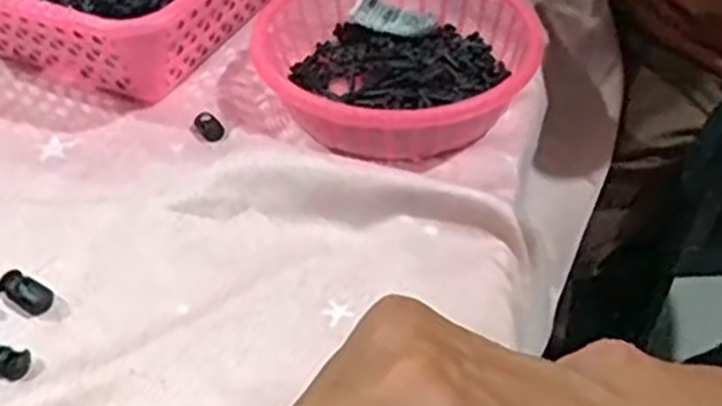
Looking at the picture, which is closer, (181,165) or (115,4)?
(181,165)

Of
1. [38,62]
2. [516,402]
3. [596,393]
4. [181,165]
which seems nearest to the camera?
[516,402]

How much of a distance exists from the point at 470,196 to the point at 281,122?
5.22 inches

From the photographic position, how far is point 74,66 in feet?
1.714

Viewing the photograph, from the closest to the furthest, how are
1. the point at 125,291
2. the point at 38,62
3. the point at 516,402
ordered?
the point at 516,402 → the point at 125,291 → the point at 38,62

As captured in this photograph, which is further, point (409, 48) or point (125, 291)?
point (409, 48)

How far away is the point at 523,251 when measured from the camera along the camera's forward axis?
0.430 m

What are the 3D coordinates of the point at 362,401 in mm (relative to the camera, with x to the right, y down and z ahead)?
(0, 45, 192)

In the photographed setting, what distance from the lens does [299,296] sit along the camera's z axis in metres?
0.413

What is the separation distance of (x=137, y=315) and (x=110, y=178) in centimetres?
9.3

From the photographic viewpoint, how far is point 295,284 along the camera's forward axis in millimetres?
418

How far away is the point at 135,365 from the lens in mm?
381

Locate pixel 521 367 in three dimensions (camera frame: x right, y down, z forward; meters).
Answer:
(0.044, 0.044, 0.229)

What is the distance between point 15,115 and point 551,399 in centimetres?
40.5

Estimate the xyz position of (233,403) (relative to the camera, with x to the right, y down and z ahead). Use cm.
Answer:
(-5.6, 8.7, 36.9)

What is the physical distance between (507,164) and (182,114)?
0.644 feet

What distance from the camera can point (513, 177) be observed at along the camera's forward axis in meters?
0.468

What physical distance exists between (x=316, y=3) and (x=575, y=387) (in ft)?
1.218

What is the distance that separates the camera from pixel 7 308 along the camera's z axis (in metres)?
0.401

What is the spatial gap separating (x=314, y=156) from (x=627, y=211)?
0.277 metres

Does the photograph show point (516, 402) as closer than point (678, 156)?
Yes

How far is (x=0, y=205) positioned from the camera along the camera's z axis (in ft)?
1.472

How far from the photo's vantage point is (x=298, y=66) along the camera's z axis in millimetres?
523
